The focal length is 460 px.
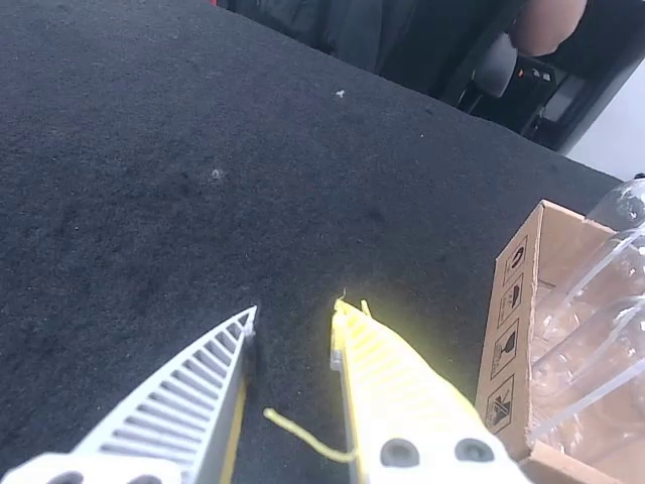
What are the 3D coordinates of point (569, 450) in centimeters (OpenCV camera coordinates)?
(12.4, 10.3, 21.9)

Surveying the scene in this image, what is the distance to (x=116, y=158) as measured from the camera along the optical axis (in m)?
0.295

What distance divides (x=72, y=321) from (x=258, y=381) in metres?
0.091

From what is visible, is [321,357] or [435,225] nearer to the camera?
[321,357]

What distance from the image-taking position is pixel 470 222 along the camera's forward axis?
1.074ft

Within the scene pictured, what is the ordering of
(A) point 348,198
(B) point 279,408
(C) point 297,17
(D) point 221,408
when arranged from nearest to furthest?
(D) point 221,408, (B) point 279,408, (A) point 348,198, (C) point 297,17

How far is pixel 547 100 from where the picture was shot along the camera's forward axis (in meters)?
1.689

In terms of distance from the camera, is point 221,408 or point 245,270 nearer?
point 221,408

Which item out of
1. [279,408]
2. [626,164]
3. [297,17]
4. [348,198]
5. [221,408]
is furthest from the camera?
[626,164]

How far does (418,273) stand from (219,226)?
12.5cm

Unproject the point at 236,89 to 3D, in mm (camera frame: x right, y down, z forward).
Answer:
(-62, -122, 383)

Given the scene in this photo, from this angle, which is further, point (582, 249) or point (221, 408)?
point (582, 249)

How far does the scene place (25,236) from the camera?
23.9 cm

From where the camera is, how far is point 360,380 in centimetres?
9.9

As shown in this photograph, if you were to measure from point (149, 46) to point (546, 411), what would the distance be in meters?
0.403

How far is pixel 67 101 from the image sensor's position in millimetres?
326

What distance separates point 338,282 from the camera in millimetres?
264

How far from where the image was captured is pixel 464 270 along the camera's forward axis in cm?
29.3

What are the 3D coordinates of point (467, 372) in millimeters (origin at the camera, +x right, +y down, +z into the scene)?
(82, 72, 243)

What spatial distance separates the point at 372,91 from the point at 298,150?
0.131 m

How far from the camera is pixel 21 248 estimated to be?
9.22 inches

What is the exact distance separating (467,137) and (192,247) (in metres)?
0.270

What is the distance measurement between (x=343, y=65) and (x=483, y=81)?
677mm
